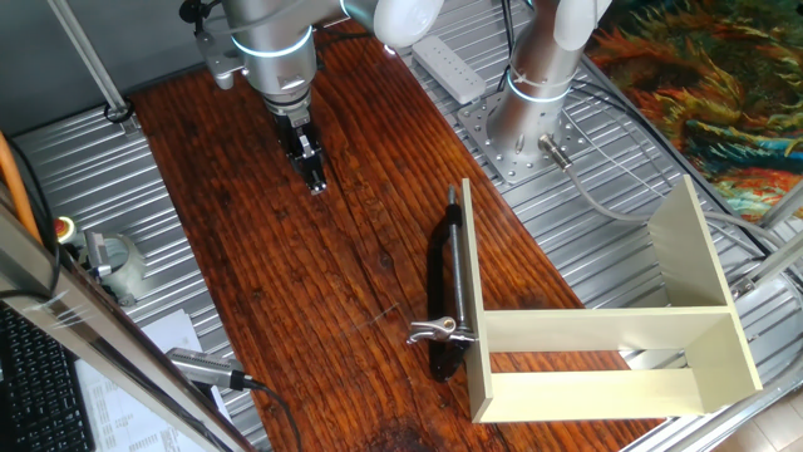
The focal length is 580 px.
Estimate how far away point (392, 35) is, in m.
0.66
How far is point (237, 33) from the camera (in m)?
0.69
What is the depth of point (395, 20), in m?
0.65
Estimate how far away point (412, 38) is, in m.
0.69
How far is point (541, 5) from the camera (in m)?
0.94
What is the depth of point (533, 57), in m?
1.03
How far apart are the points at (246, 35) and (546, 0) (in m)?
0.50
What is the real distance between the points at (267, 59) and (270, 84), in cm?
4.2
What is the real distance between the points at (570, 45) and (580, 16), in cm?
7.0
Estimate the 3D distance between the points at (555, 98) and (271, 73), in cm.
59.5
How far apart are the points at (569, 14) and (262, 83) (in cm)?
49.6
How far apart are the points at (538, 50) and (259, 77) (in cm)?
51.6
